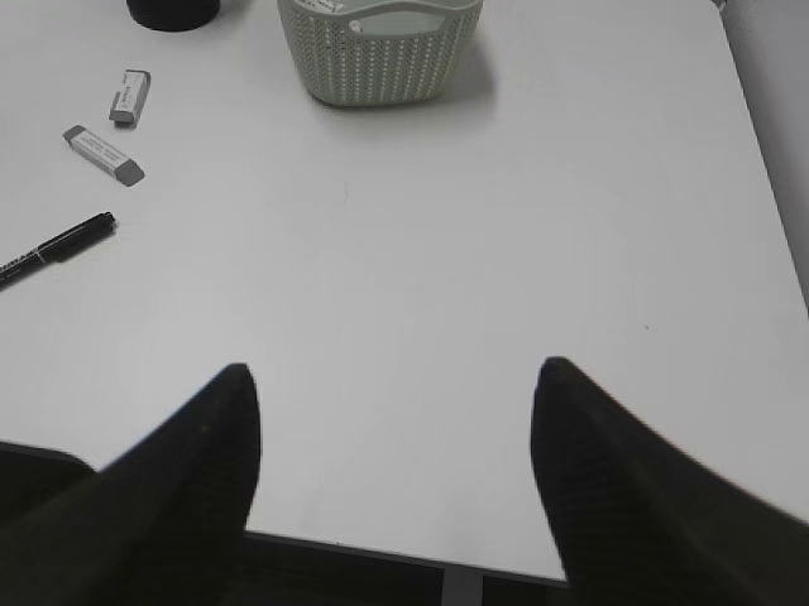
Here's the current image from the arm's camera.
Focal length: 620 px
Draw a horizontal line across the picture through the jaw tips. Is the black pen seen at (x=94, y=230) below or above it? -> In the picture, the black pen seen at (x=94, y=230) is above the jaw tips.
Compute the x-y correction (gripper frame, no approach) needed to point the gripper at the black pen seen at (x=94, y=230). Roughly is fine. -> Shift 0.19 m left and 0.06 m down.
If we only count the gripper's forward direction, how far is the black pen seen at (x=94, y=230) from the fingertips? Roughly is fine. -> That'd be 0.28 m.
